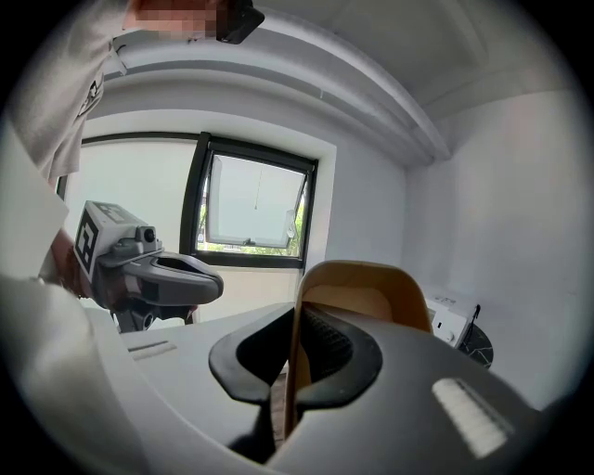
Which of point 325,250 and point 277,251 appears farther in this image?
point 277,251

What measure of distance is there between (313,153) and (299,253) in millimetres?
831

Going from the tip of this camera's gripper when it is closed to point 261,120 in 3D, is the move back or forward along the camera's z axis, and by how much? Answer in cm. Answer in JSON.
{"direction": "forward", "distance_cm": 57.5}

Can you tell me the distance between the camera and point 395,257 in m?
1.278

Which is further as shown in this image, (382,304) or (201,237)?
(201,237)

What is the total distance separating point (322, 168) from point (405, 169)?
1.095 m

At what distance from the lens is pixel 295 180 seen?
1.235 m

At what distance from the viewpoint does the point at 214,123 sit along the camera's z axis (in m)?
0.676

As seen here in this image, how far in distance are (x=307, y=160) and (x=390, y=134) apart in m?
0.737

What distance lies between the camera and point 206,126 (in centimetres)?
69.4

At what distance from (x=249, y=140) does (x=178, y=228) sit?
825mm

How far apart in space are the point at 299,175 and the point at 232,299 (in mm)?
1227

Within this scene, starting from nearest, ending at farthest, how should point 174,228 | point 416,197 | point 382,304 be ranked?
point 382,304, point 174,228, point 416,197

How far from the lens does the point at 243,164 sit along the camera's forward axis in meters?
1.043

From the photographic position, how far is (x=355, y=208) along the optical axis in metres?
1.009

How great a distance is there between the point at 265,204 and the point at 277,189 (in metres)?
0.171

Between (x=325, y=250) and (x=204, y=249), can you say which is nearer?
(x=325, y=250)

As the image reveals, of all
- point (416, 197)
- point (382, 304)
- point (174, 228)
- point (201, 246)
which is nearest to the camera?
point (382, 304)

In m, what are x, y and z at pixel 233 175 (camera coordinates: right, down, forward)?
(-0.543, -0.473, 1.046)

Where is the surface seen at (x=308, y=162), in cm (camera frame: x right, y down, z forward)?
(7.9, -59.8, 111.5)

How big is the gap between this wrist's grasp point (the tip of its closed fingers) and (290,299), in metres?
1.254

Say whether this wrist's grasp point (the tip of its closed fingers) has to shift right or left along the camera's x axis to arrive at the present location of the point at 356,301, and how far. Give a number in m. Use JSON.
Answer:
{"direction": "right", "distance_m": 0.065}

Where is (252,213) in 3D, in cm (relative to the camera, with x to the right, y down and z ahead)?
(-41.1, -17.1, 120.0)

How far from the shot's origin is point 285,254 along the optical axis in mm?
1306

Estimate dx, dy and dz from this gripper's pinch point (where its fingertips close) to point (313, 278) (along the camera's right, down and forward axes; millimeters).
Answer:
(19, -13, 12)

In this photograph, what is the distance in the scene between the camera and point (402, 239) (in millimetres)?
1322

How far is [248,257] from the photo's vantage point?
1015mm
